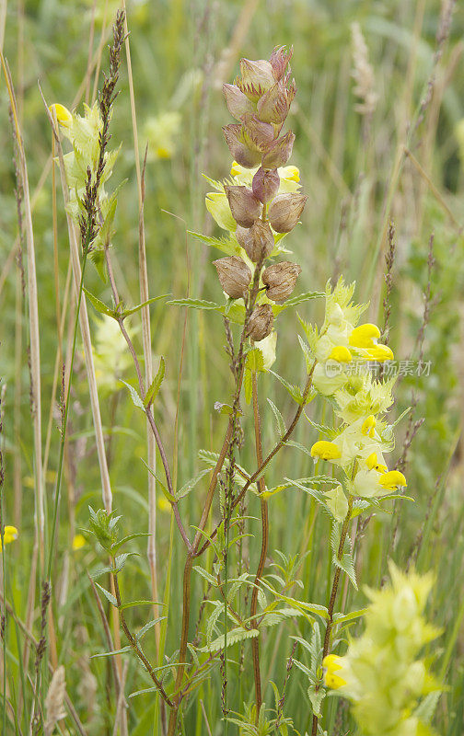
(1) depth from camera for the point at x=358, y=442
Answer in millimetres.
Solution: Roughly 359 millimeters
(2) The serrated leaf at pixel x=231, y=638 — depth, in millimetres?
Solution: Roughly 352 millimeters
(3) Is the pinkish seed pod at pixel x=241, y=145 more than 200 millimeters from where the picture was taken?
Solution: Yes
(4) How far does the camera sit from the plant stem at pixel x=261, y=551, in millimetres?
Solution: Roughly 352 millimeters
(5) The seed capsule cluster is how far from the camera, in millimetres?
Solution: Roughly 334 millimeters
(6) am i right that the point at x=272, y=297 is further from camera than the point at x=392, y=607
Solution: Yes
